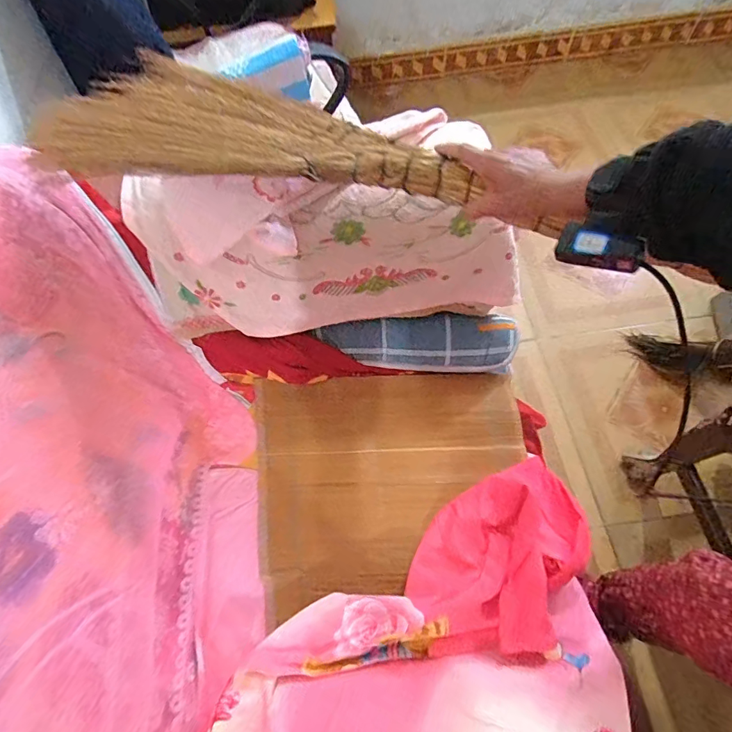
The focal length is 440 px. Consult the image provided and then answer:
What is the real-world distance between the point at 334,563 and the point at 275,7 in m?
1.28

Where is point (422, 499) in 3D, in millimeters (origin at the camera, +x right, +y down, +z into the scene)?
(100, 235, 768)

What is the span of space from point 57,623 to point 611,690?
71.7 centimetres

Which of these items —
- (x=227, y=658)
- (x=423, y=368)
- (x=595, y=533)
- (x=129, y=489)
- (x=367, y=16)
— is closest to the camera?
(x=129, y=489)

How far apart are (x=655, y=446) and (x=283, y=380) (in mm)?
867

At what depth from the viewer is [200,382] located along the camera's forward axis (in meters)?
0.74

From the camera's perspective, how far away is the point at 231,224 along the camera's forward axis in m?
0.62

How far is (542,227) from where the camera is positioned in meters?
0.48

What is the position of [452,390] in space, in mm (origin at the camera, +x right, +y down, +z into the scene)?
(160, 45, 806)

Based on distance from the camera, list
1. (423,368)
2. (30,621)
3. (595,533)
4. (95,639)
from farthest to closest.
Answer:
(595,533) → (423,368) → (95,639) → (30,621)

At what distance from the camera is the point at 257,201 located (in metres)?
0.60

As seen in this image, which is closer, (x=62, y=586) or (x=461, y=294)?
(x=62, y=586)

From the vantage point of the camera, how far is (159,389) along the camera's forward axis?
67.2 centimetres

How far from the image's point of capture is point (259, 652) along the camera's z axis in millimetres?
608

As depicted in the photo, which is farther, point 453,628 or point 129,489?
point 453,628

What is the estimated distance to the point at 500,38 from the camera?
1.52m

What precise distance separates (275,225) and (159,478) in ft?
1.35

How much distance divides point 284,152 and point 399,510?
0.58m

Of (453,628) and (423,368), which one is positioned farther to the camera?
(423,368)

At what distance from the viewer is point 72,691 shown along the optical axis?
1.510ft

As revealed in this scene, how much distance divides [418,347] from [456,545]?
13.33 inches

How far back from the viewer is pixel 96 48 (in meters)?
0.75

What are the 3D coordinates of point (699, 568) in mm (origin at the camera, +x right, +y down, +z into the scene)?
(427, 260, 564)
